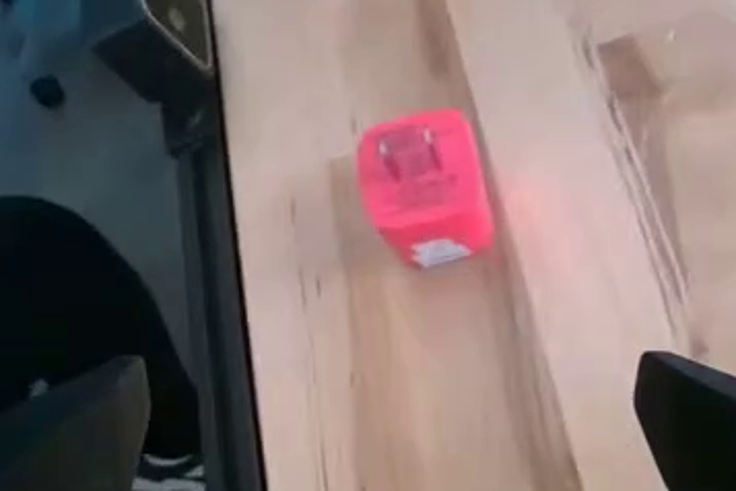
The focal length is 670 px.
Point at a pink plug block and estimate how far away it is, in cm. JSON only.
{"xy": [419, 153], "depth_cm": 19.2}
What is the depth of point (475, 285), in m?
0.22
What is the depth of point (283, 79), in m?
0.26
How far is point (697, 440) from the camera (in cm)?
9.2
